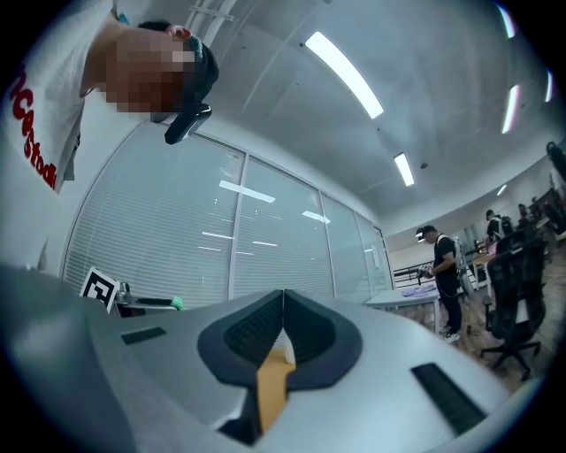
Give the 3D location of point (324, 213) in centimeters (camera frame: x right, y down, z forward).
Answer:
(47.0, -11.9, 156.0)

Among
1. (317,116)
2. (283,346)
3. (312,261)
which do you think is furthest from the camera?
(317,116)

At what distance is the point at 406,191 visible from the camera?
2.660 metres

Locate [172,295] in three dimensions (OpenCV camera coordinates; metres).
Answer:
(-0.555, 0.355, 0.505)

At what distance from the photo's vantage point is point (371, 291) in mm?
1698

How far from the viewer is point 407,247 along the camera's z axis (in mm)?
3048

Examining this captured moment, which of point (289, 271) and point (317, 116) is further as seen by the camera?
point (317, 116)

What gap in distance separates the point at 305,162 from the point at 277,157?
527 millimetres

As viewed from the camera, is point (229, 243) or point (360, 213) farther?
point (360, 213)

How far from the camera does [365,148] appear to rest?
2011 mm

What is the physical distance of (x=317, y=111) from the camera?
160.3 cm

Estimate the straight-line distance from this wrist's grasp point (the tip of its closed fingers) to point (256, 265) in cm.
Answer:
80.3

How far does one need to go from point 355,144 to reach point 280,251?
225.3cm

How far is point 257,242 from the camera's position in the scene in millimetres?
921

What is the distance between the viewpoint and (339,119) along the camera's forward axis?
1661 millimetres

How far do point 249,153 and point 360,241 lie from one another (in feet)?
6.451

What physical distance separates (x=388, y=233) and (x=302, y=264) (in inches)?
121.89

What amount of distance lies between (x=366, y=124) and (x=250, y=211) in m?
2.278

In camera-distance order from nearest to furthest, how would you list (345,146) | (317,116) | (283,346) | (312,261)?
1. (283,346)
2. (312,261)
3. (317,116)
4. (345,146)

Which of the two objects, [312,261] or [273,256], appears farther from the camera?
[312,261]

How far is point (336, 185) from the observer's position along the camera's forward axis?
2.116m

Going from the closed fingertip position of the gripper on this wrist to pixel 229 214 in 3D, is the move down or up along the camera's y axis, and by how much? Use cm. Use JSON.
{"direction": "up", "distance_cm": 11.4}

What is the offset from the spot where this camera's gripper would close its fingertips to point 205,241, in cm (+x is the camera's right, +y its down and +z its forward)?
(-45.2, 4.8, 60.4)

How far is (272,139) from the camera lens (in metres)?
1.483

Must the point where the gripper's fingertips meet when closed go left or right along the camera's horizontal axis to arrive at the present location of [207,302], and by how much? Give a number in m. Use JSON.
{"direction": "left", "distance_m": 0.405}

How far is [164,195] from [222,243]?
0.465 meters

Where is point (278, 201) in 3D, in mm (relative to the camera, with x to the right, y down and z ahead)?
(-58, -199, 1179)
